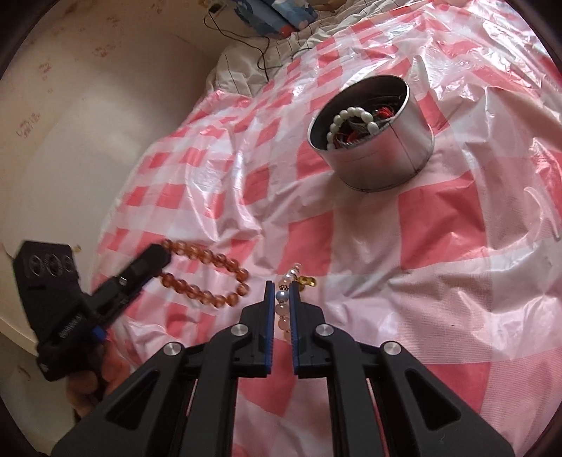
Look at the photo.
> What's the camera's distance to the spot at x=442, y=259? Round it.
The depth is 10 cm.
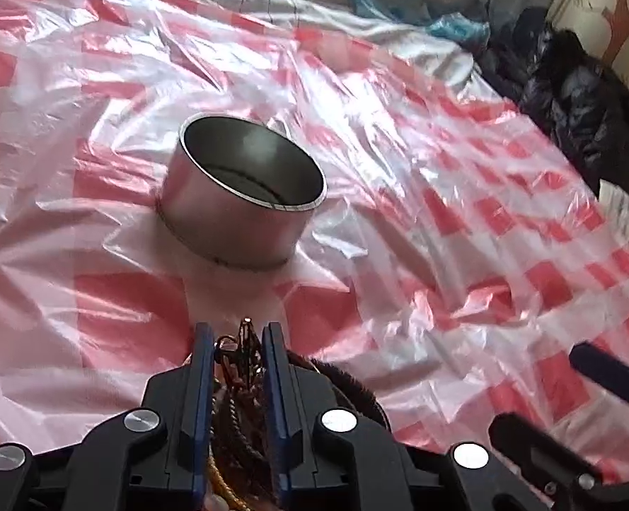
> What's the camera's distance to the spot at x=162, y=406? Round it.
The depth is 8 cm.
